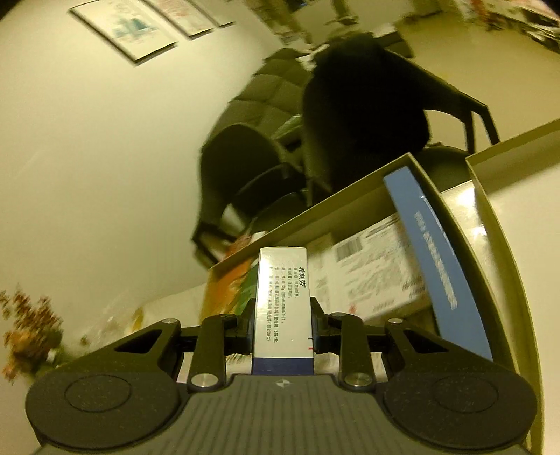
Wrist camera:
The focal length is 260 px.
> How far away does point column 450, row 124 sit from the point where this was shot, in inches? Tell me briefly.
The distance from the camera to point column 450, row 124 is 48.2 inches.
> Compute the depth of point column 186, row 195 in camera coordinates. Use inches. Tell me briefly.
From where the picture was taken, point column 186, row 195 is about 43.2 inches away.
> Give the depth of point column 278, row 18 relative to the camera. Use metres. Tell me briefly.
Measured from the camera, point column 278, row 18 is 2.931 metres away.
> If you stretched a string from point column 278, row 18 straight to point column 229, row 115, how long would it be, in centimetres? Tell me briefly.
The distance separating point column 278, row 18 and point column 229, row 115 is roughly 314.7 centimetres.
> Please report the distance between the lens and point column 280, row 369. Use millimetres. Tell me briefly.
In this image, the depth of point column 280, row 369 is roughly 94 millimetres.
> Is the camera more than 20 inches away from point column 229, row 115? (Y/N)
Y
